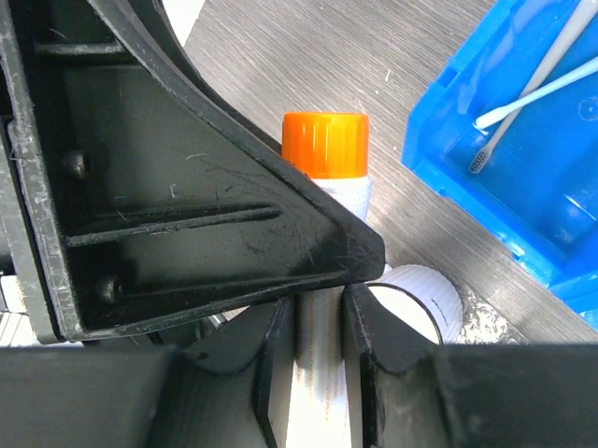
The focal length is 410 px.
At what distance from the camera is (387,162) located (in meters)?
0.377

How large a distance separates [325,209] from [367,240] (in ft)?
0.053

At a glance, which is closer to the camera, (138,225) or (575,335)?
(138,225)

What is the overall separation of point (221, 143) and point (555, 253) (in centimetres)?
28.7

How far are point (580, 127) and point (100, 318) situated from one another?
33.9cm

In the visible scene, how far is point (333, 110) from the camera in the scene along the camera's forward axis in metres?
0.401

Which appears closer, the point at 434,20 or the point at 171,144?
the point at 171,144

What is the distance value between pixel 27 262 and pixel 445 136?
0.918 feet

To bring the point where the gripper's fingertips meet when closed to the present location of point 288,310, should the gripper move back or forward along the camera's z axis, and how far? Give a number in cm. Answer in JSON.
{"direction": "back", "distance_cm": 4.3}

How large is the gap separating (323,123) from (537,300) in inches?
11.61

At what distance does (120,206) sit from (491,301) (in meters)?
0.325

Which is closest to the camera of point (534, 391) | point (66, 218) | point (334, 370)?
point (534, 391)

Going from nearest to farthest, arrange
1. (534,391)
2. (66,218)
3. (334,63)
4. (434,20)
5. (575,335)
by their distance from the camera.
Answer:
1. (534,391)
2. (66,218)
3. (575,335)
4. (434,20)
5. (334,63)

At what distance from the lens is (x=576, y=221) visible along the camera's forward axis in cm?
29.8

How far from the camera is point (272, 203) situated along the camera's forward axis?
0.105 m

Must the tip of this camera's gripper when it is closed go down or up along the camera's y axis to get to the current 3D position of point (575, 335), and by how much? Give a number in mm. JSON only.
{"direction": "down", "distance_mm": 70}

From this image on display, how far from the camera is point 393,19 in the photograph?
362 mm

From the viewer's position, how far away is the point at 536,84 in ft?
0.982

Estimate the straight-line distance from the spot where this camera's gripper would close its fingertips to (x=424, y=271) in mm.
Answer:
221

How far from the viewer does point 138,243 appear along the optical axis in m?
0.103

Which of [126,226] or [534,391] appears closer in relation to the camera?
[534,391]

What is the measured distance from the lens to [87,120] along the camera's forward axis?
0.311 feet

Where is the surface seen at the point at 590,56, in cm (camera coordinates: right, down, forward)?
(21.6, -12.4, 28.3)

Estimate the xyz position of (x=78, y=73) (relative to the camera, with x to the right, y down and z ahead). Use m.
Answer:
(-0.048, -0.033, 0.092)

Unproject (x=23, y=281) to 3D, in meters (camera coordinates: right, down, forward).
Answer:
(-0.060, 0.013, 0.091)

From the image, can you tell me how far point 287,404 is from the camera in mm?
103

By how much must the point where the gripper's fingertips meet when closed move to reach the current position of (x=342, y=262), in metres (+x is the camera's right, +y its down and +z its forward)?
(0.005, -0.009, -0.037)
